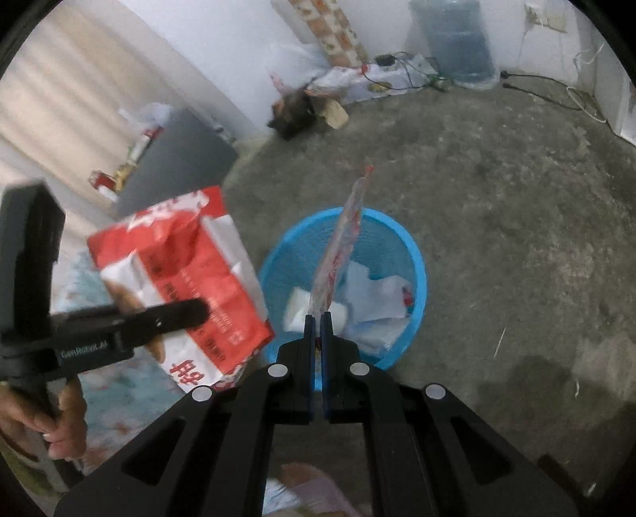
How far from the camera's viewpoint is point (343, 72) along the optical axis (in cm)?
76.7

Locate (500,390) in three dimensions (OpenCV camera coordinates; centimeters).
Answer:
(33.2, 23.0, 30.4)

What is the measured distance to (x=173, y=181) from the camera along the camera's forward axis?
0.883 metres

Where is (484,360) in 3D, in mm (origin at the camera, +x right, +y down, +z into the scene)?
(306, 178, 343)

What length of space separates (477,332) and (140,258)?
19.57 inches

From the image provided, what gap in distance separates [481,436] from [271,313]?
0.352 meters

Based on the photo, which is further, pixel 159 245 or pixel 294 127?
pixel 294 127

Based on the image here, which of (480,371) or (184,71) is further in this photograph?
(184,71)

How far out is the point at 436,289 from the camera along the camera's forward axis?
44.2 cm

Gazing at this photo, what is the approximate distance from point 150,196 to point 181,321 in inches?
37.79

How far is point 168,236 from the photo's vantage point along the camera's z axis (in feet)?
0.497

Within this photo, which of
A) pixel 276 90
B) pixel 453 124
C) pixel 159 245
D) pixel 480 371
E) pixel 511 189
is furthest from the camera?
pixel 276 90

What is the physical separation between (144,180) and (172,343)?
3.130ft

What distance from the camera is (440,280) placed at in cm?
44.4

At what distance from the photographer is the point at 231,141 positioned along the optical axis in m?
1.110

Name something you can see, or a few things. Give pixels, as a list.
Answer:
- clear plastic zip bag (342, 247)
- floral cloth (107, 390)

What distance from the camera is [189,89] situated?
32.91 inches

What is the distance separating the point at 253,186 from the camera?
91.6 cm
